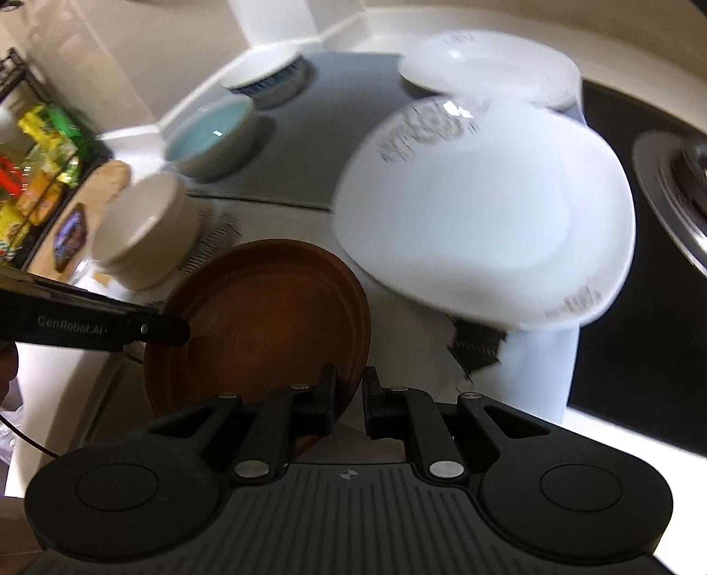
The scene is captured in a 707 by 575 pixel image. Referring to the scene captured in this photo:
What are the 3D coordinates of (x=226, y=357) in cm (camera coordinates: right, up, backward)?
(-7.6, -3.6, -17.6)

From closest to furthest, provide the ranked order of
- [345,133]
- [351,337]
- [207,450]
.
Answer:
[207,450]
[351,337]
[345,133]

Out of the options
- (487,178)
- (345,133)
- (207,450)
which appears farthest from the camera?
(345,133)

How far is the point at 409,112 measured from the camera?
26.9 centimetres

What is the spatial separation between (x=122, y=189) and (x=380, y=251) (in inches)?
17.40

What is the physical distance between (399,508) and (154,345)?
0.583 feet

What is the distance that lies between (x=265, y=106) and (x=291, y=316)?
1.155 feet

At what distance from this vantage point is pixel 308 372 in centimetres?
16.2

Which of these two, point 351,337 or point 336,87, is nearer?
point 351,337

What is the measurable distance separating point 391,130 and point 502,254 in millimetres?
153

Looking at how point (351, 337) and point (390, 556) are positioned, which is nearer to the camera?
point (390, 556)

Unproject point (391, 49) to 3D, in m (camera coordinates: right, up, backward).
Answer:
(0.054, 0.387, -0.410)

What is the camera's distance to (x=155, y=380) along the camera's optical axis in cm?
16.1

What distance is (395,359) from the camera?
0.20 m

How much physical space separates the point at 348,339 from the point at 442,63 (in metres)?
0.39

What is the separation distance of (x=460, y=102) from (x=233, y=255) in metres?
0.25

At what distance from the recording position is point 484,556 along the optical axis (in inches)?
1.30

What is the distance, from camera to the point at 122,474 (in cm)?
4.4

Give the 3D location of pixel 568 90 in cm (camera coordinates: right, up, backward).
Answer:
(24.9, 24.1, -26.9)

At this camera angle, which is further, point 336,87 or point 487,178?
point 336,87

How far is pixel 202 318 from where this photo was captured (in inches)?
7.47

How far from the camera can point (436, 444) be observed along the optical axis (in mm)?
64

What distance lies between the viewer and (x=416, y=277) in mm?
213
